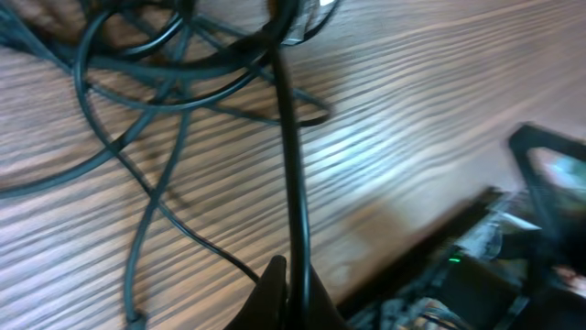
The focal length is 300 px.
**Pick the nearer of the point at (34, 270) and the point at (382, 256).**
the point at (34, 270)

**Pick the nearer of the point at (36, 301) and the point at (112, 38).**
the point at (112, 38)

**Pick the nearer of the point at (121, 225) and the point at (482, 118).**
the point at (121, 225)

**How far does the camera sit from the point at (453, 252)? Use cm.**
31.6 cm

